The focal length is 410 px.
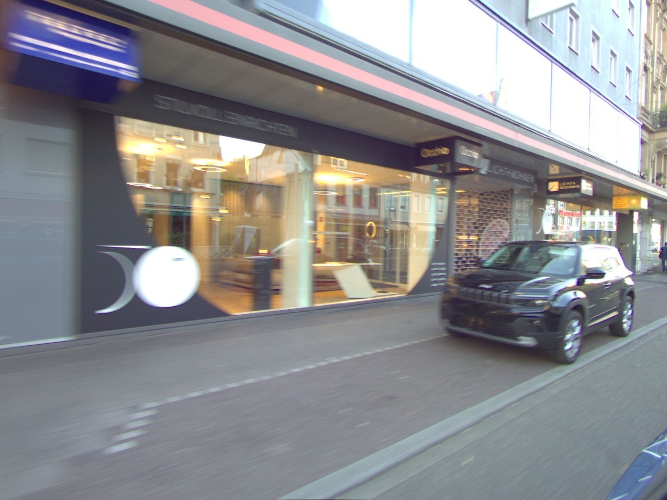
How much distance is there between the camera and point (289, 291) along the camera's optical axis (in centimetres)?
802

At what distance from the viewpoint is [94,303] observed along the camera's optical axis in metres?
5.25

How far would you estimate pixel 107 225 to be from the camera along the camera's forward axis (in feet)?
17.5

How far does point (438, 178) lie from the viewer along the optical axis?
10.9 m

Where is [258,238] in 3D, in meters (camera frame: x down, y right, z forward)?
(-0.33, -2.35, 12.82)

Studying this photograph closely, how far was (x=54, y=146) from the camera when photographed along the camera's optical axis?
4919 millimetres

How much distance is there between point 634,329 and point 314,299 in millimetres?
5936

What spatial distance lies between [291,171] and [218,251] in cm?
498

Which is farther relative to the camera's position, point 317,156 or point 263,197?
point 263,197

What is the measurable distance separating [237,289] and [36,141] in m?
6.08

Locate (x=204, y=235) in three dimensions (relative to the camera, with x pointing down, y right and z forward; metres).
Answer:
(-0.42, -3.77, 12.02)

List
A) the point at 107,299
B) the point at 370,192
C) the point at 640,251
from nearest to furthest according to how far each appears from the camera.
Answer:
the point at 107,299 → the point at 370,192 → the point at 640,251

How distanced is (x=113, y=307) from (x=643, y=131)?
22692mm

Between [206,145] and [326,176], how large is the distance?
14.8 ft

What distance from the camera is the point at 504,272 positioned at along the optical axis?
581 centimetres

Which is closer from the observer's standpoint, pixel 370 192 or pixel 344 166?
pixel 344 166

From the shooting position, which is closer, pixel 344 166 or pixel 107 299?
pixel 107 299

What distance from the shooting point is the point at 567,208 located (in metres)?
17.0

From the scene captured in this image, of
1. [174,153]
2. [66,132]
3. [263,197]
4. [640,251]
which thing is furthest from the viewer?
[640,251]

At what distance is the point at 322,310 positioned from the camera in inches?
306

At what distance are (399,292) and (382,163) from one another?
12.0ft

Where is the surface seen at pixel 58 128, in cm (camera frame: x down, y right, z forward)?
(-142, -333, 493)

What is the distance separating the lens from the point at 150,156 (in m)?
8.71
